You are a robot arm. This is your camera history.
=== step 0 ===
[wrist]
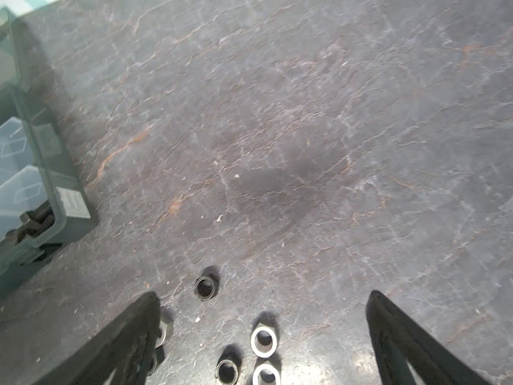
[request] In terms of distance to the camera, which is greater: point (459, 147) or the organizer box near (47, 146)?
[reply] the organizer box near (47, 146)
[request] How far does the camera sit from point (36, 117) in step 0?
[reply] 10.2 in
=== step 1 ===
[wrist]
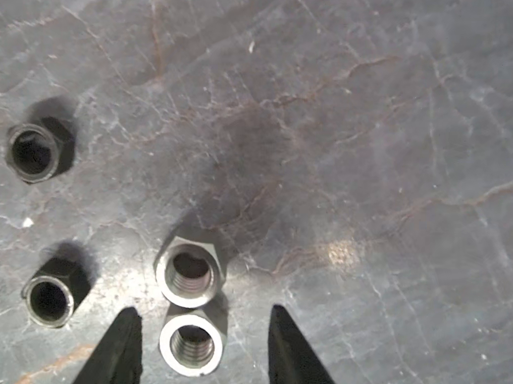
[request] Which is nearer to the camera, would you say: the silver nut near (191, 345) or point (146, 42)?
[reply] point (146, 42)
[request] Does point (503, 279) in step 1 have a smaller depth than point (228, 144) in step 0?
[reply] yep
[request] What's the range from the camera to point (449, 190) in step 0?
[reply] 7.9 in
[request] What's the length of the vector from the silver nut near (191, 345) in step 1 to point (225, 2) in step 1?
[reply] 4.8 in
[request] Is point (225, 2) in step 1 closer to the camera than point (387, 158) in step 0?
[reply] yep
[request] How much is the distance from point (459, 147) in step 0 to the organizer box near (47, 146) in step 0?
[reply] 16.9 in
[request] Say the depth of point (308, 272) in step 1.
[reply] 5.4 in
